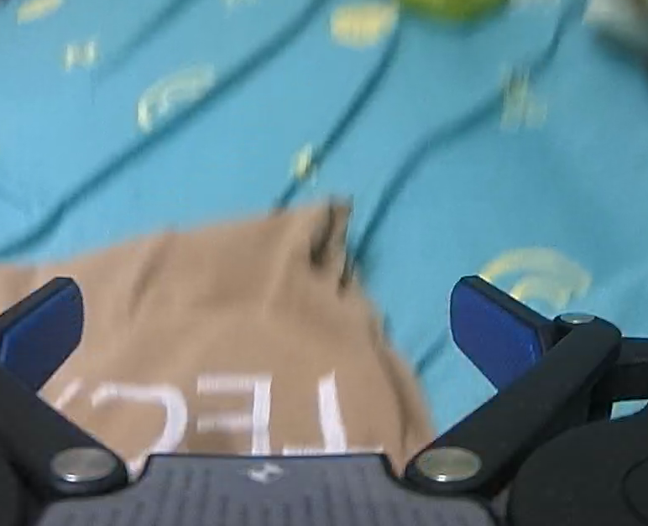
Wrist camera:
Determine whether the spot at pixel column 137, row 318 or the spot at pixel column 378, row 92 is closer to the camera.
the spot at pixel column 137, row 318
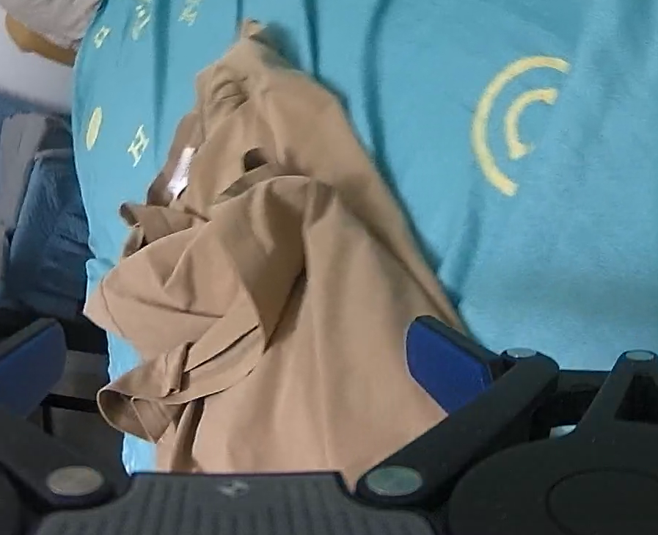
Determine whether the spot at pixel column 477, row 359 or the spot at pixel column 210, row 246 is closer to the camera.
the spot at pixel column 477, row 359
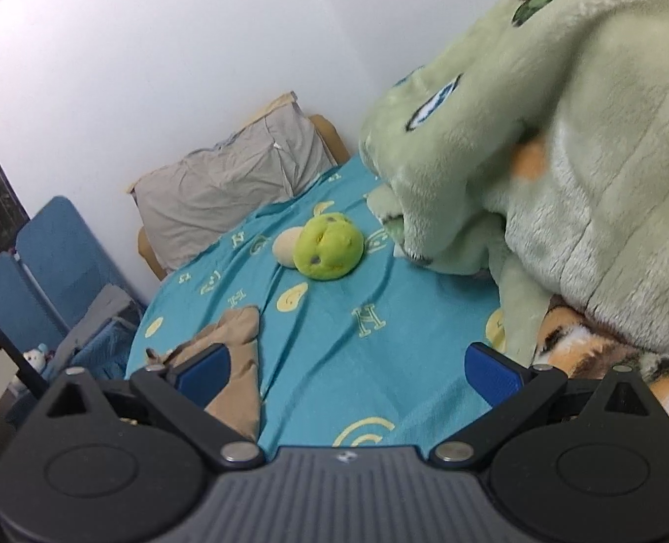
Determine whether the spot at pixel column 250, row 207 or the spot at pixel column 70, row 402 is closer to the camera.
the spot at pixel column 70, row 402
